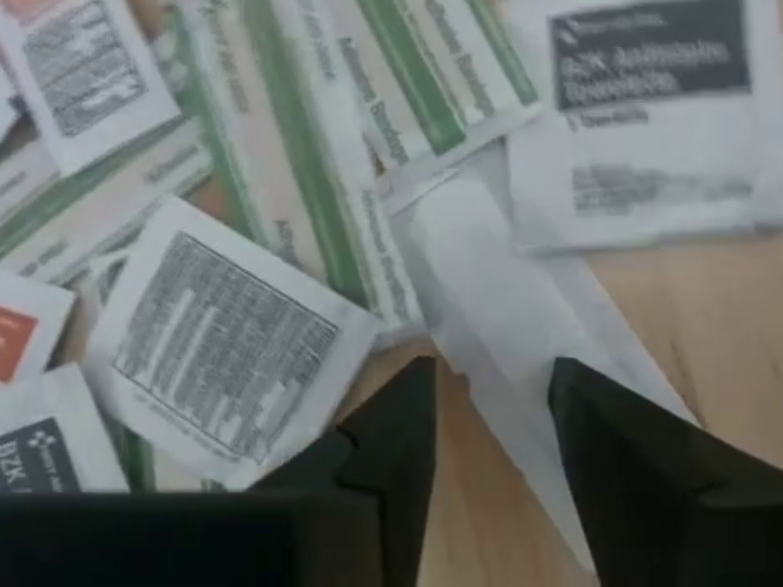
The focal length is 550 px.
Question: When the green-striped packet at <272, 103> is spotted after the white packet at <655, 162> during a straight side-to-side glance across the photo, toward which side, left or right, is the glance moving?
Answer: left

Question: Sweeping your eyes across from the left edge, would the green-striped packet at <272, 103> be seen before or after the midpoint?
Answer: before

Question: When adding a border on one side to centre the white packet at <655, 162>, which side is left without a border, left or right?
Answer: left

